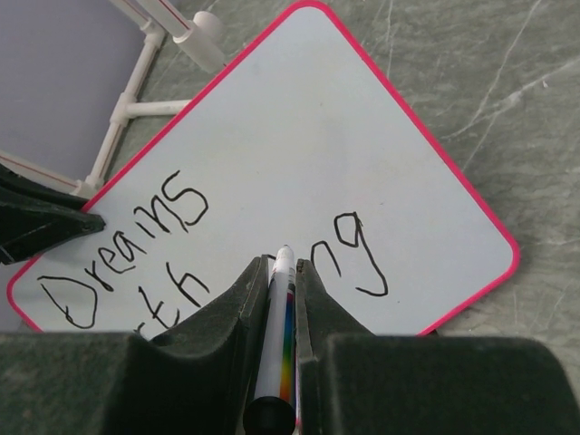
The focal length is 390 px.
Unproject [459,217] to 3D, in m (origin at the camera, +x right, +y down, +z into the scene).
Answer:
(0.147, 0.000, 0.336)

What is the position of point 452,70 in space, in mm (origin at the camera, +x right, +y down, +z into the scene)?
(195, -176, 463)

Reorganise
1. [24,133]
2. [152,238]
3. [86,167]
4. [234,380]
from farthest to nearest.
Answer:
1. [86,167]
2. [24,133]
3. [152,238]
4. [234,380]

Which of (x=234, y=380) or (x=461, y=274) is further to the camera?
(x=461, y=274)

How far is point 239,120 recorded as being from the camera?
0.340 m

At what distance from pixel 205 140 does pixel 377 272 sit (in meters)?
0.196

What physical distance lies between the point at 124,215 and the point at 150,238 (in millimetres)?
33

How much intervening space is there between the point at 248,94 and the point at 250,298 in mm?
264

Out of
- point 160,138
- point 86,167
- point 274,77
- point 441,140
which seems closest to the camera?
point 274,77

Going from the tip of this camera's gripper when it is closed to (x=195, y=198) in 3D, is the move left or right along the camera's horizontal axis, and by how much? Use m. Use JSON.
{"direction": "left", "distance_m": 0.085}

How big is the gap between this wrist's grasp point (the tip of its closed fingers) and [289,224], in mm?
213

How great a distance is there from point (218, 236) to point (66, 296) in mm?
180

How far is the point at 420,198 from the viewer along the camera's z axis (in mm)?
338

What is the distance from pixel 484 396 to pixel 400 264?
1.105 feet

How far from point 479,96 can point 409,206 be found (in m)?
0.191

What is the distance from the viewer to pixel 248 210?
36.3 cm

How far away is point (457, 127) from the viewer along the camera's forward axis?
43.6 centimetres

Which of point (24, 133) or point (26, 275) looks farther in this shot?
point (24, 133)

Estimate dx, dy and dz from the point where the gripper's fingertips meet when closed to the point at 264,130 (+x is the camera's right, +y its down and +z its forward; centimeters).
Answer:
(-2.0, -9.3, 19.1)

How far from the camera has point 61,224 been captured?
35.4 centimetres

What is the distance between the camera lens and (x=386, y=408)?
30mm

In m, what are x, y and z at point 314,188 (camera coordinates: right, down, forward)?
(0.022, -0.025, 0.350)

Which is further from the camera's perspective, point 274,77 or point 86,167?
point 86,167

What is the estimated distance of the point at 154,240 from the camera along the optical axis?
15.05 inches

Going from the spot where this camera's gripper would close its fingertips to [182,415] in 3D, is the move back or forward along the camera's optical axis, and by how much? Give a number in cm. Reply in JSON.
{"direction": "back", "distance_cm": 9.8}

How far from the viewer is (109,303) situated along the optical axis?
0.407 meters

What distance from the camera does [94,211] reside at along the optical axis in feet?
1.244
